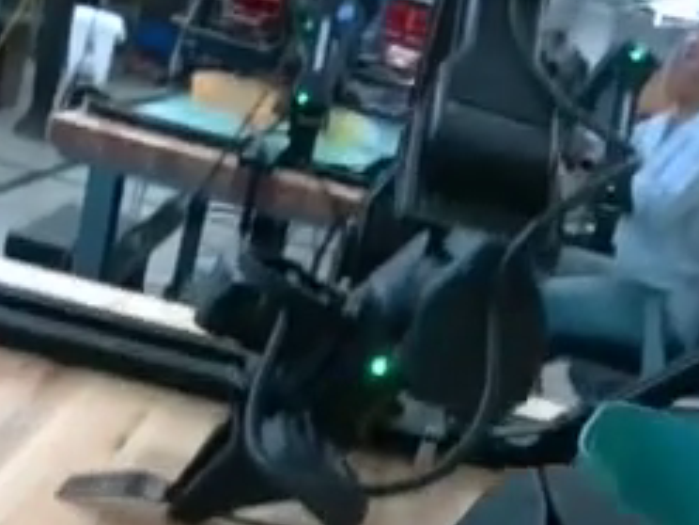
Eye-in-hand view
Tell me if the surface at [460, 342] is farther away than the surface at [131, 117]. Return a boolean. false
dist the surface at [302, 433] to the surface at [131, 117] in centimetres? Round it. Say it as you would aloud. one hundred forty-six centimetres
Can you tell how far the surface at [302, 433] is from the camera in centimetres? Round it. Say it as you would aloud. forty-two centimetres
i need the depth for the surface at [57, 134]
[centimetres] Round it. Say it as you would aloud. one hundred sixty-seven centimetres
